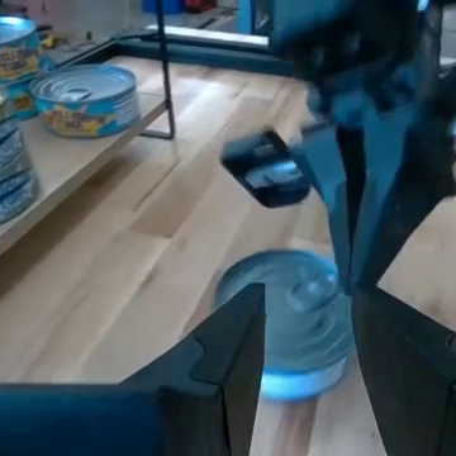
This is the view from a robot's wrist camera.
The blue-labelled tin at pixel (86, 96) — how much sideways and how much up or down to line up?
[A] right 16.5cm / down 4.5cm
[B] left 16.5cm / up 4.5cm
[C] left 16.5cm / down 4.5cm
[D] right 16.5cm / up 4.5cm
B
